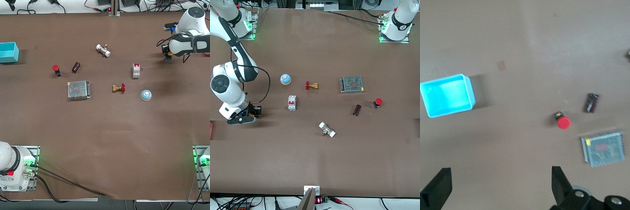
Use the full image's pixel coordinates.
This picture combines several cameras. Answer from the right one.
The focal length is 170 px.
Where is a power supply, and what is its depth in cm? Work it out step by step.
Position in the image: (603, 148)
Edge pixels: (600, 133), (606, 164)
Apparent size = sqrt((606 - 600)^2 + (164 - 133)^2) = 32 px
Physical size: about 10.5 cm
Distance from the camera = focal length * physical size / apparent size = 170 * 10.5 / 32 = 55.8 cm
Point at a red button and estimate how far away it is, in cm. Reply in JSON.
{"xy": [562, 122], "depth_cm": 50.3}
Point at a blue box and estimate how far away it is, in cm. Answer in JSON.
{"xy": [447, 95], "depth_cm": 58.5}
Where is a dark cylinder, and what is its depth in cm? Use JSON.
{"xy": [591, 102], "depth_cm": 54.3}
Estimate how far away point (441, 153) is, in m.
0.623
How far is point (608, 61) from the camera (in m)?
0.538
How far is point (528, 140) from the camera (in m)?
0.598
